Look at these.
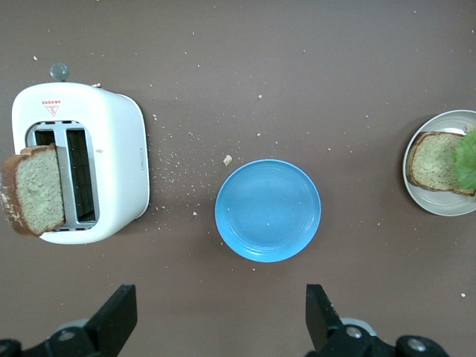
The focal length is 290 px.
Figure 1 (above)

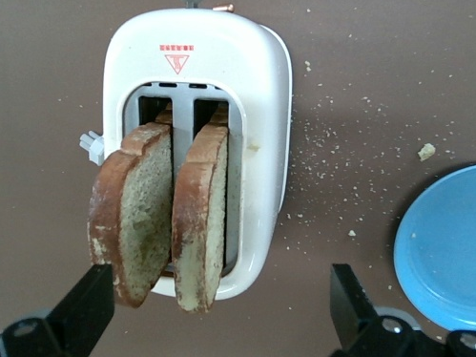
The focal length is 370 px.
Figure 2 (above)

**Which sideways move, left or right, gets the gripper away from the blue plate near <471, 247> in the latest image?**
Left

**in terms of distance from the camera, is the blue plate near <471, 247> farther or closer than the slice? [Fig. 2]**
Farther

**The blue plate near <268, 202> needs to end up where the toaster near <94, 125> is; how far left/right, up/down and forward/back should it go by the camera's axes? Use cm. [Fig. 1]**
24.4 centimetres to the left, 11.3 centimetres up, 17.8 centimetres back

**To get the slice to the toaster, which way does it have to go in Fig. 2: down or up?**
Up

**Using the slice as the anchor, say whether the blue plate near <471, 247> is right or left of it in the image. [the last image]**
Right

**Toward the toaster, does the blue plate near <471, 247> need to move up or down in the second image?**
Up

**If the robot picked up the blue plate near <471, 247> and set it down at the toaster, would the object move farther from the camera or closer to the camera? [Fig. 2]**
Closer

